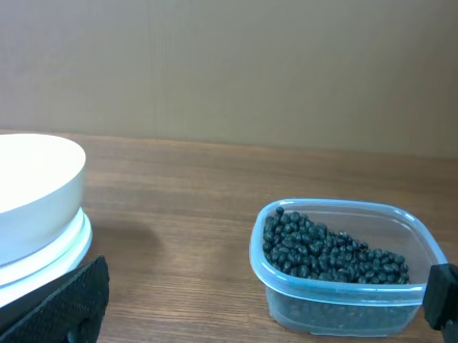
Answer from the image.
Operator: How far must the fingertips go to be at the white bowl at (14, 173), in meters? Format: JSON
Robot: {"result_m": 0.392}
